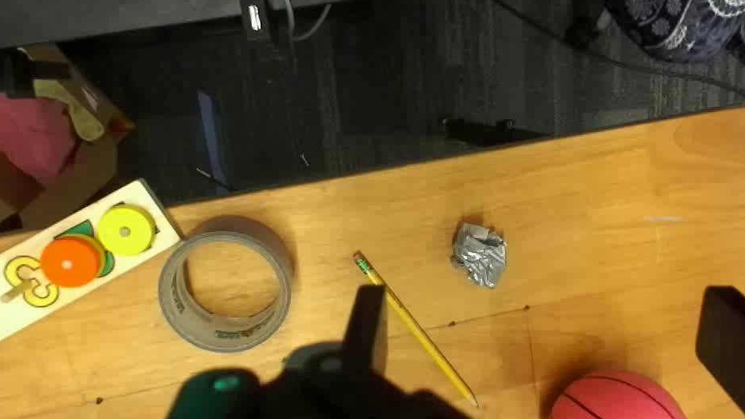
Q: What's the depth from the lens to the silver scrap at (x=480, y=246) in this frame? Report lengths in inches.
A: 19
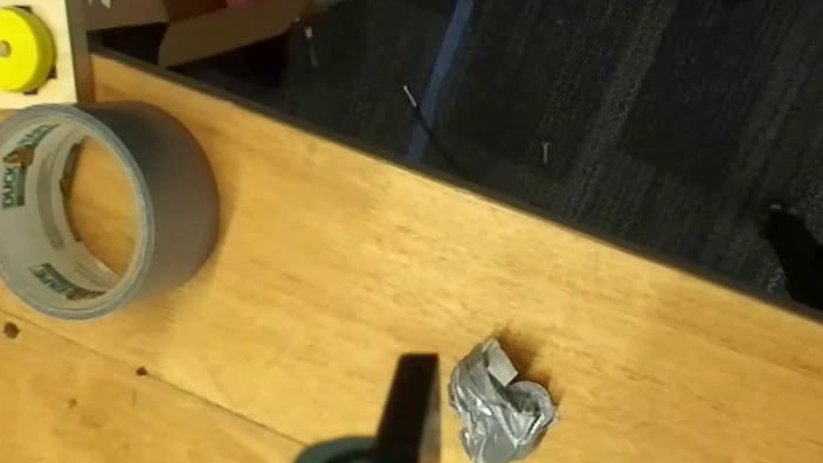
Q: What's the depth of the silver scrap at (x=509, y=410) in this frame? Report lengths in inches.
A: 14
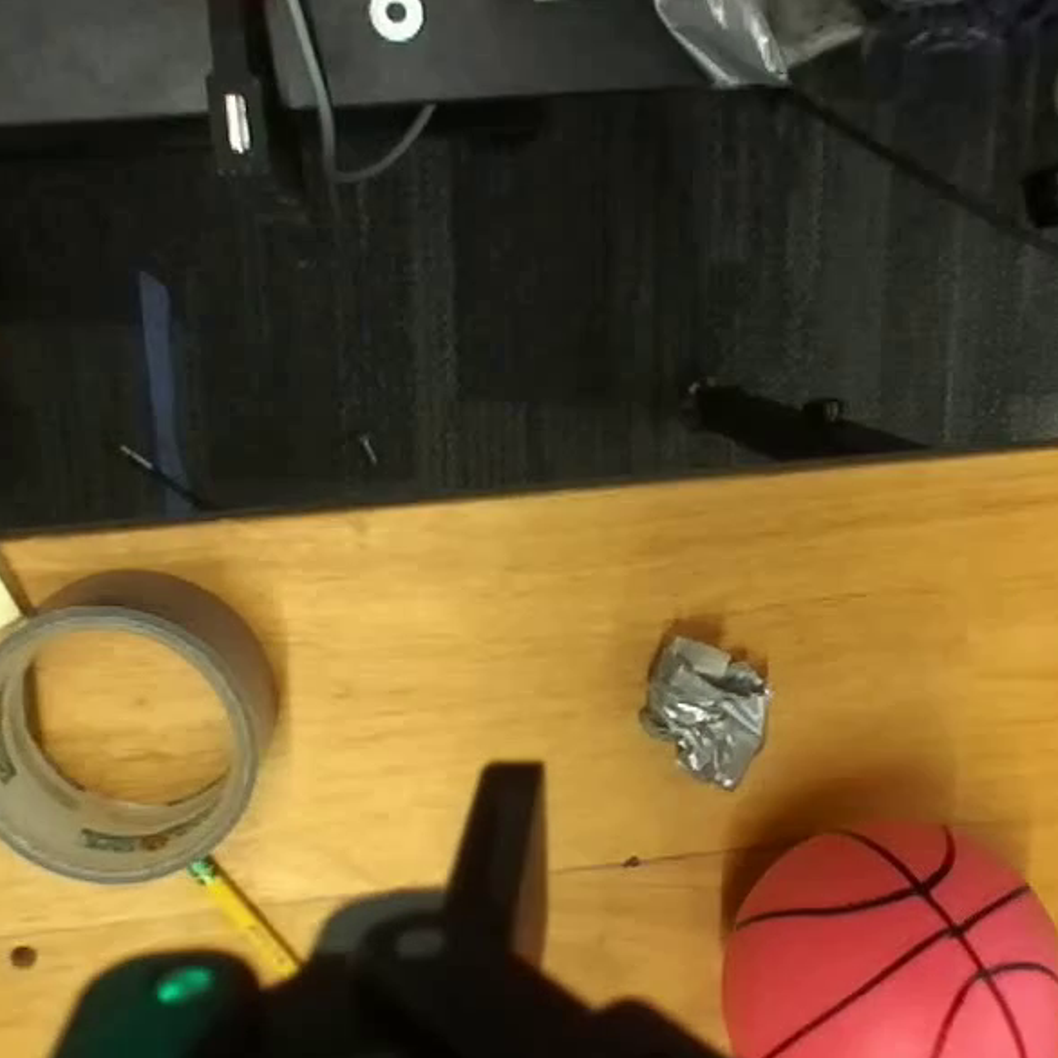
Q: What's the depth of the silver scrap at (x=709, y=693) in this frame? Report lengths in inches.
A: 18
